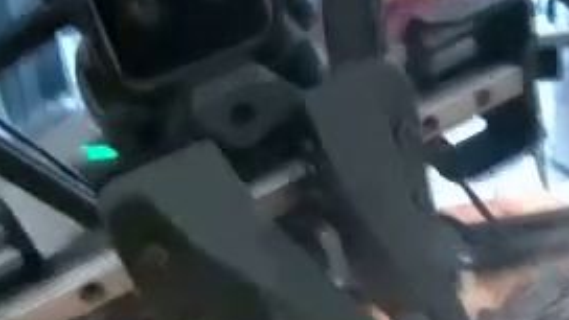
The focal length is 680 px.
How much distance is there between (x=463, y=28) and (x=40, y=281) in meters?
0.130

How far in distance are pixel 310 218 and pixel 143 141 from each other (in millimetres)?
46

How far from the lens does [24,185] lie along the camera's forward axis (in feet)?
1.744

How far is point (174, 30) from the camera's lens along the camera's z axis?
0.174 m

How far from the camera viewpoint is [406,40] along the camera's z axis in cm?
19.5

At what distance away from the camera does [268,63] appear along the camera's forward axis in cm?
18.7

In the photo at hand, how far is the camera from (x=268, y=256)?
0.457ft

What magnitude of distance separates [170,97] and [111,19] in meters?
0.023

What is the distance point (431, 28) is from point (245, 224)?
0.275 ft

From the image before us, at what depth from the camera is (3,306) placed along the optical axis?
16.5 cm

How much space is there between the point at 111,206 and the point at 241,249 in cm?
3.0

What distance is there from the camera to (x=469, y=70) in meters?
0.201

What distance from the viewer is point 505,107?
8.18 inches

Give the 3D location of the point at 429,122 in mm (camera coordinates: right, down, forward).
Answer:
(42, -11, 192)

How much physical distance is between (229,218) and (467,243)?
45.1 centimetres

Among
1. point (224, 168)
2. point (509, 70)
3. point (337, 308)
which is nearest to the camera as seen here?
point (337, 308)

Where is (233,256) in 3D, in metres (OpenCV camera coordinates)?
(-0.010, 0.020, 0.140)

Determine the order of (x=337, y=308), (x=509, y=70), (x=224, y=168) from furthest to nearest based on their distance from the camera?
1. (x=509, y=70)
2. (x=224, y=168)
3. (x=337, y=308)

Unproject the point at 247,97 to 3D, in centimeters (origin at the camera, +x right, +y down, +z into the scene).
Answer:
(-0.8, -1.5, 17.6)

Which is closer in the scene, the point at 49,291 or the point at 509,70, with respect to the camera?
the point at 49,291

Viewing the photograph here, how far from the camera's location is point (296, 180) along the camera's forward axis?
0.568 ft
